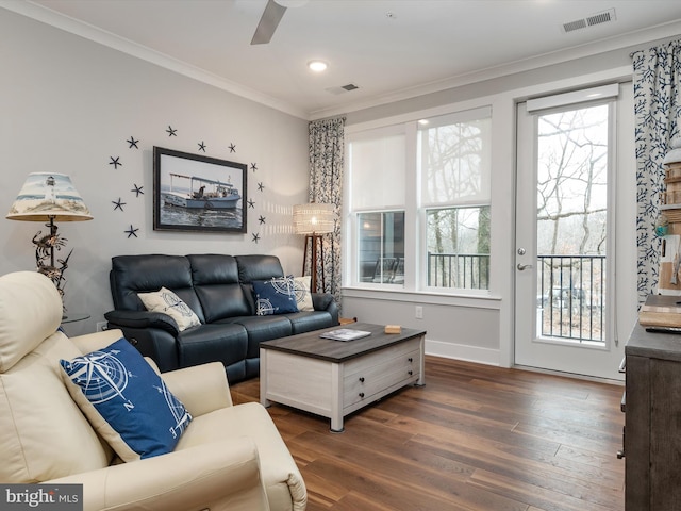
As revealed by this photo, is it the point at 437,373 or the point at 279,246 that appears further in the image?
the point at 279,246

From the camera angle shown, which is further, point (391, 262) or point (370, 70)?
point (391, 262)

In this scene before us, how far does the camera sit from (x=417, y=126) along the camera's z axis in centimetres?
459

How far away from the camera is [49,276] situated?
108 inches

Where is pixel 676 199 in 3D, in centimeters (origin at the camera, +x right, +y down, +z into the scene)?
(180, -30, 228)

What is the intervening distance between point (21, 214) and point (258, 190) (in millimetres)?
2467

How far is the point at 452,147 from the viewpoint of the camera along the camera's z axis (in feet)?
14.5

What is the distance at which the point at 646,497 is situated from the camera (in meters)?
1.07

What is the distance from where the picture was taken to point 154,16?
10.3ft

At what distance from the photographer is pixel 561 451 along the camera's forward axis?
2299mm

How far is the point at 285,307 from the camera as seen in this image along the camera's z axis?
4.09 m

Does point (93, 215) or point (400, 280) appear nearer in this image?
point (93, 215)

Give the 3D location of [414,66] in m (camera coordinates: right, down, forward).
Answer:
(0.70, -1.80, 4.04)

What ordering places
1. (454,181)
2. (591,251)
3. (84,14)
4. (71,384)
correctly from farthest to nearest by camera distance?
1. (454,181)
2. (591,251)
3. (84,14)
4. (71,384)

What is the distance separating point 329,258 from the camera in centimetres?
522

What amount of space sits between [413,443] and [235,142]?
11.4 feet

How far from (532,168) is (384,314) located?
2.15 metres

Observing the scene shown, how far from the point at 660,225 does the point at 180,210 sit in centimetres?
375

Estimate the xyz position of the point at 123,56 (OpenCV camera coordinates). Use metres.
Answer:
(-1.82, -1.67, 3.57)

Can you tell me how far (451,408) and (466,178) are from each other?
2371 millimetres

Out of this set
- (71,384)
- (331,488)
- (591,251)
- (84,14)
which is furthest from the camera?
(591,251)

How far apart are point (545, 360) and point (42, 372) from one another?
3887 mm

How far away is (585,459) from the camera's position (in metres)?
2.21
